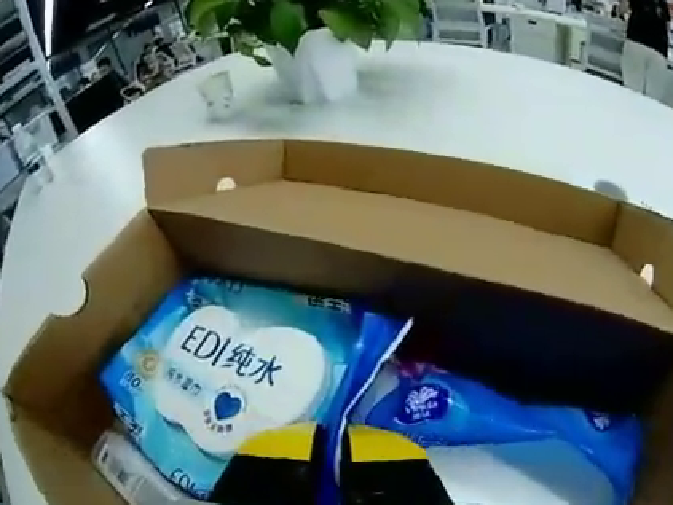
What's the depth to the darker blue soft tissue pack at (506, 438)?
approx. 9.3 centimeters

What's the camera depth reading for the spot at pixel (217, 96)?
approx. 54.3 centimeters

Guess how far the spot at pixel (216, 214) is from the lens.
approx. 17.3 centimeters

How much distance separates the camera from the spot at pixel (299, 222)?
approx. 16.6 centimeters

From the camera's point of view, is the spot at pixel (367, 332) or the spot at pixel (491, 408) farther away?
the spot at pixel (367, 332)

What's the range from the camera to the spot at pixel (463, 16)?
approx. 228.1 centimeters

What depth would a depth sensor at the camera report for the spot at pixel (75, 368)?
approx. 14.8 centimeters

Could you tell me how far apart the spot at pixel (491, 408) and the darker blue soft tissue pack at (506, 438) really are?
approx. 1.3 centimeters

